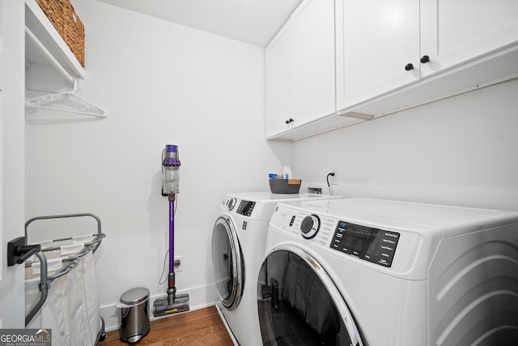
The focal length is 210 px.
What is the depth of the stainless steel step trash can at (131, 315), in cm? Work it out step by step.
Edges: (133, 287), (134, 343)
True span ≈ 38.2 cm
Apparent span = √((134 - 133)² + (343 - 287)²) = 56 px
Depth = focal length · true span / apparent span = 210 · 38.2 / 56 = 143.3 cm
